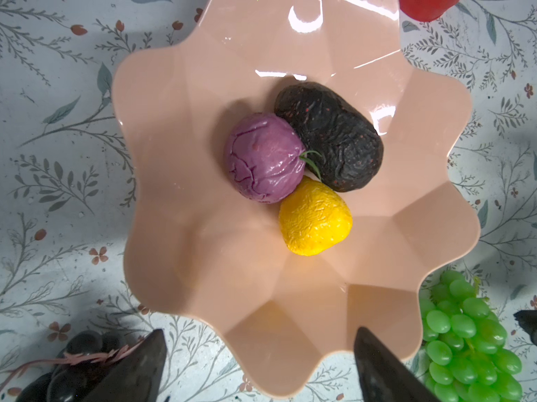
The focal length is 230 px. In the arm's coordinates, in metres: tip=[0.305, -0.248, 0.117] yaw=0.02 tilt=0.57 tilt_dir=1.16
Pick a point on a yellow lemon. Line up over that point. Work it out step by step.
Yellow lemon: at (315, 214)
Spot straight below the gripper: (231, 294)
Error right in the image: about 0.054 m
Error up in the image: about 0.050 m
Image right, in the arm's axes = (cos(yaw), sin(yaw)) = (cos(0.02), sin(0.02)) = (1.000, 0.020)
Image up, in the arm's axes = (-sin(yaw), cos(yaw)) = (-0.020, 1.000)
Move = error right * image right + error up * image up = 0.054 * (1.000, 0.020) + 0.050 * (-0.020, 1.000) = (0.053, 0.051) m
New position = tip + move = (0.305, -0.248) + (0.053, 0.051) = (0.358, -0.197) m
Length of the move = sqrt(0.053^2 + 0.051^2) = 0.074 m
Lined up to begin with (within 0.02 m)? 0.074 >= 0.02, so no
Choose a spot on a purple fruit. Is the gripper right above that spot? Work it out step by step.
Purple fruit: at (264, 148)
Spot straight below the gripper: (231, 294)
Error right in the image: about 0.017 m
Error up in the image: about 0.088 m
Image right, in the arm's axes = (cos(yaw), sin(yaw)) = (cos(0.02), sin(0.02)) = (1.000, 0.020)
Image up, in the arm's axes = (-sin(yaw), cos(yaw)) = (-0.020, 1.000)
Move = error right * image right + error up * image up = 0.017 * (1.000, 0.020) + 0.088 * (-0.020, 1.000) = (0.015, 0.088) m
New position = tip + move = (0.305, -0.248) + (0.015, 0.088) = (0.320, -0.160) m
Length of the move = sqrt(0.015^2 + 0.088^2) = 0.089 m
Lined up (within 0.02 m)? 0.089 >= 0.02, so no
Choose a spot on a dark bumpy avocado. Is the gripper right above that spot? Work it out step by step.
Dark bumpy avocado: at (333, 129)
Spot straight below the gripper: (231, 294)
Error right in the image: about 0.066 m
Error up in the image: about 0.103 m
Image right, in the arm's axes = (cos(yaw), sin(yaw)) = (cos(0.02), sin(0.02)) = (1.000, 0.020)
Image up, in the arm's axes = (-sin(yaw), cos(yaw)) = (-0.020, 1.000)
Move = error right * image right + error up * image up = 0.066 * (1.000, 0.020) + 0.103 * (-0.020, 1.000) = (0.064, 0.104) m
New position = tip + move = (0.305, -0.248) + (0.064, 0.104) = (0.369, -0.144) m
Length of the move = sqrt(0.064^2 + 0.104^2) = 0.122 m
Lined up (within 0.02 m)? 0.122 >= 0.02, so no
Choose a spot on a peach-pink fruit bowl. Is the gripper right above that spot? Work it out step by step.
Peach-pink fruit bowl: at (213, 267)
Spot straight below the gripper: (231, 294)
Error right in the image: about -0.011 m
Error up in the image: about 0.016 m
Image right, in the arm's axes = (cos(yaw), sin(yaw)) = (cos(0.02), sin(0.02)) = (1.000, 0.020)
Image up, in the arm's axes = (-sin(yaw), cos(yaw)) = (-0.020, 1.000)
Move = error right * image right + error up * image up = -0.011 * (1.000, 0.020) + 0.016 * (-0.020, 1.000) = (-0.011, 0.016) m
New position = tip + move = (0.305, -0.248) + (-0.011, 0.016) = (0.294, -0.232) m
Length of the move = sqrt((-0.011)^2 + 0.016^2) = 0.019 m
Lined up (within 0.02 m)? 0.019 < 0.02, so yes
